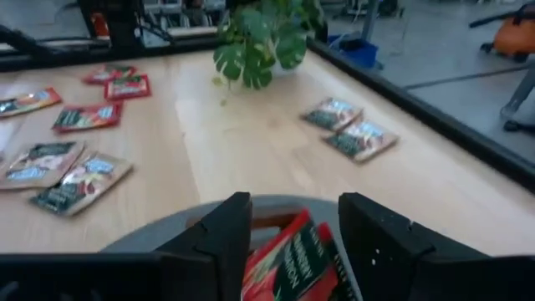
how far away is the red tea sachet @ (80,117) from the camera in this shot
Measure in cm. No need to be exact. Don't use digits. thirty-five centimetres
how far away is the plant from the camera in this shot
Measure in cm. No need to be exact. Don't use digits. thirty-nine centimetres
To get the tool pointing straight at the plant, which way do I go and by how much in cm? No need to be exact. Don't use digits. two centimetres to the left / eight centimetres up
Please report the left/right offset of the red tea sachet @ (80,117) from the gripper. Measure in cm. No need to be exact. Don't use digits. twenty-six centimetres to the left
